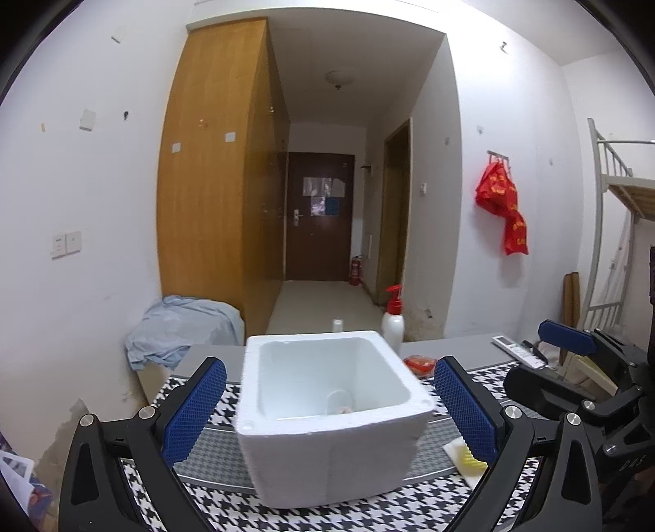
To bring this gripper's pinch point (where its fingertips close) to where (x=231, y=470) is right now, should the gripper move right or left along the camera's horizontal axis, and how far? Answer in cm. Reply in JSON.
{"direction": "left", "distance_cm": 13.5}

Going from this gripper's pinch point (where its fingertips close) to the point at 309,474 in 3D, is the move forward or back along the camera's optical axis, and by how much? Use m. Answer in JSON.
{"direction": "forward", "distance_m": 0.058}

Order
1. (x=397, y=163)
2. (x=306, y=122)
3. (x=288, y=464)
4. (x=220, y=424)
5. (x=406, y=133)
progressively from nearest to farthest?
(x=288, y=464) < (x=220, y=424) < (x=406, y=133) < (x=397, y=163) < (x=306, y=122)

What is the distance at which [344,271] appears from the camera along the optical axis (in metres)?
4.089

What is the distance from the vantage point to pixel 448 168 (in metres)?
1.398

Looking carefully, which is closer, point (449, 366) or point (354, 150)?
point (449, 366)

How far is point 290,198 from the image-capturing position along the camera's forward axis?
146.27 inches

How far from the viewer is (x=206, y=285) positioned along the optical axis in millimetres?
1424

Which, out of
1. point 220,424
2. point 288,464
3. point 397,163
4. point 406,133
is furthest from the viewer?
point 397,163

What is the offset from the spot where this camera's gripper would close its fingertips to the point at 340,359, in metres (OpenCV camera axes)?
(0.015, 0.069, 0.210)

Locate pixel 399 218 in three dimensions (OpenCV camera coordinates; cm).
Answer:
(80.3, -76.7, 276.1)

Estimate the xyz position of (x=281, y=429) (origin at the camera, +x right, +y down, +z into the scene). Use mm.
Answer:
(-38, 114, 173)

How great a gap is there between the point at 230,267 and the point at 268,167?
1.168 metres

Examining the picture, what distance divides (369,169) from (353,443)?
3.736m

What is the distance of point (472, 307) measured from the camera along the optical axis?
1479mm

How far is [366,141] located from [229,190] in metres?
3.091

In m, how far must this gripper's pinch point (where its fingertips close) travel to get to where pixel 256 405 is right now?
0.117

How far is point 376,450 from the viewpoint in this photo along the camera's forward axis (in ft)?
0.645

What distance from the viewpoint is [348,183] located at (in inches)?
146.66

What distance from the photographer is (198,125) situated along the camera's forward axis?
3.742 ft

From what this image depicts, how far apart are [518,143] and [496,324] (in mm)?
1345

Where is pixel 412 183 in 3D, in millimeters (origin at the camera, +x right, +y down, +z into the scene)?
(722, -880, 1992)

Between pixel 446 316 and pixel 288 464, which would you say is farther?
pixel 446 316

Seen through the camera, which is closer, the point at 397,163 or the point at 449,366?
the point at 449,366

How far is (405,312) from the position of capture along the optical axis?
221.3 cm

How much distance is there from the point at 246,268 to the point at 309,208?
2522mm

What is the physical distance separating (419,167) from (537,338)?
6.063 feet
